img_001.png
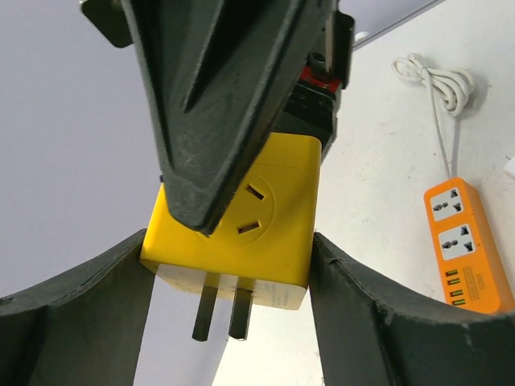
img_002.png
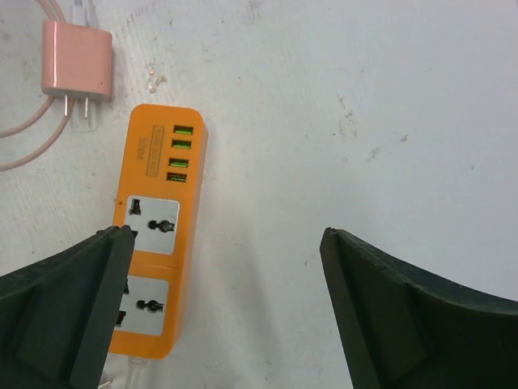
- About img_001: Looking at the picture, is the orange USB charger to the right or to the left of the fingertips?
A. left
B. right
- B.
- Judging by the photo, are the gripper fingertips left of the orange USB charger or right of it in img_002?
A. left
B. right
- B.
